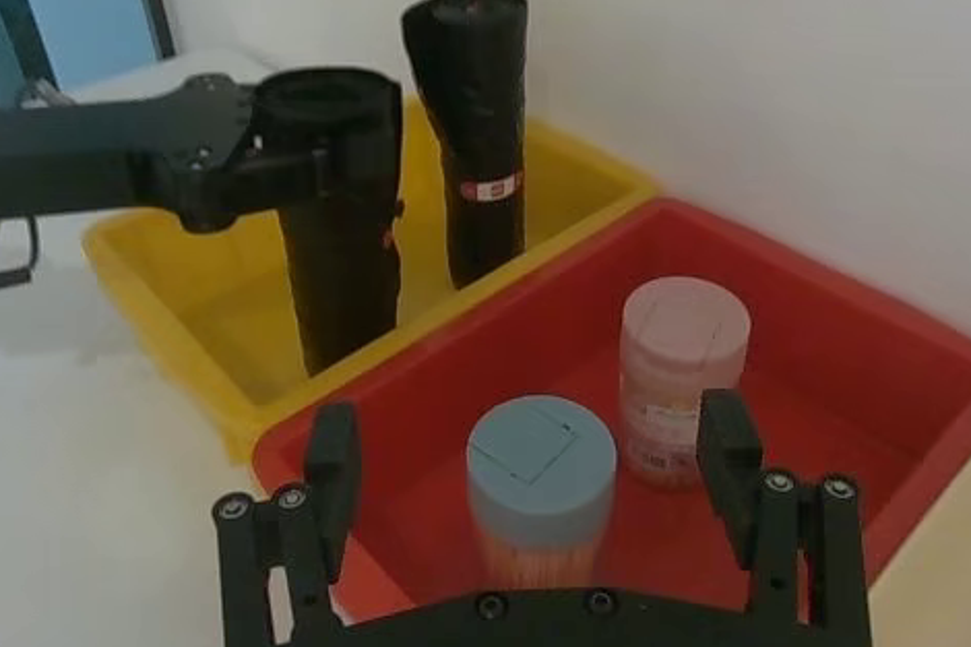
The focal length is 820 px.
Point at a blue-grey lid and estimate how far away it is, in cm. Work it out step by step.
Position in the image: (542, 455)
Edges: (542, 395), (542, 546)
Apparent size = 546 − 395 = 151 px
True size ≈ 5.0 cm
Distance from the camera = focal length × true size ÷ apparent size = 820 × 5.0 ÷ 151 = 27.2 cm
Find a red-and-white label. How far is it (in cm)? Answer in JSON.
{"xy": [474, 189], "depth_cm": 40.4}
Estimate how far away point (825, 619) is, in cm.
12.6
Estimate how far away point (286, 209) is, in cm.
32.2
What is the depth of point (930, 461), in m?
0.274
